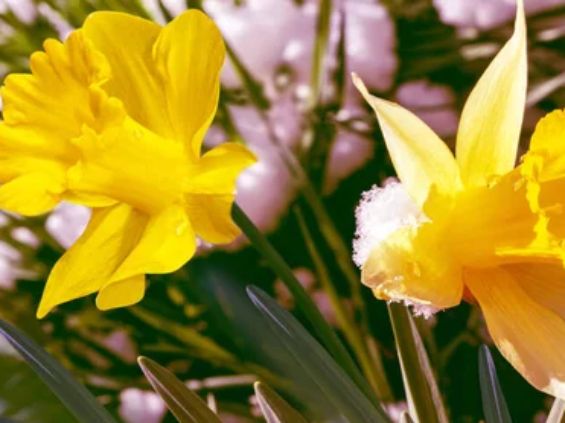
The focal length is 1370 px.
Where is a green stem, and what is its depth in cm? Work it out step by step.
Position in the image: (300, 297)
Edges: (233, 204), (372, 397)
Span in the image = √((372 − 233)² + (397 − 204)²) = 238 px
Physical span ≈ 6.6 cm
Distance = focal length × physical span / span in the image = 1370 × 6.6 / 238 = 38.0 cm
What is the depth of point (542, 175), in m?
0.314
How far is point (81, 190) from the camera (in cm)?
32.4
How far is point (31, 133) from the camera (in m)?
0.333
